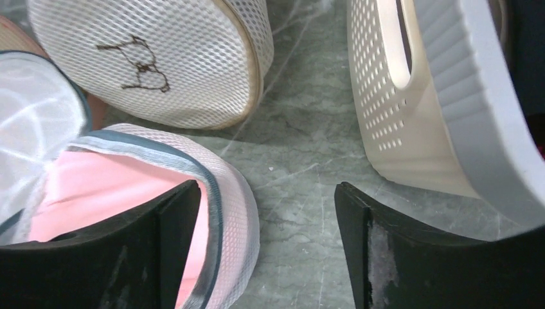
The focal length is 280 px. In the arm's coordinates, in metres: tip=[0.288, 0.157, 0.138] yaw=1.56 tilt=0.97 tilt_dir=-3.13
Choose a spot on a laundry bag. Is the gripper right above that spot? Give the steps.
Laundry bag: pixel (78, 170)
Spot straight below the gripper: (276, 184)
Error right in the picture ≈ -0.130 m
Error up in the picture ≈ 0.011 m
Picture right, in the arm's axes = (cos(yaw), sin(yaw)) = (cos(1.56), sin(1.56)) = (0.011, 1.000)
Picture up, in the arm's axes = (-sin(yaw), cos(yaw)) = (-1.000, 0.011)
Move = error right × picture right + error up × picture up = -0.130 × (0.011, 1.000) + 0.011 × (-1.000, 0.011) = (-0.012, -0.130) m
Goal = tip + move = (0.288, 0.157) + (-0.012, -0.130) = (0.276, 0.027) m
Length of the move = √((-0.012)² + (-0.130)²) = 0.131 m
Lined up (within 0.02 m)? 0.131 ≥ 0.02, so no
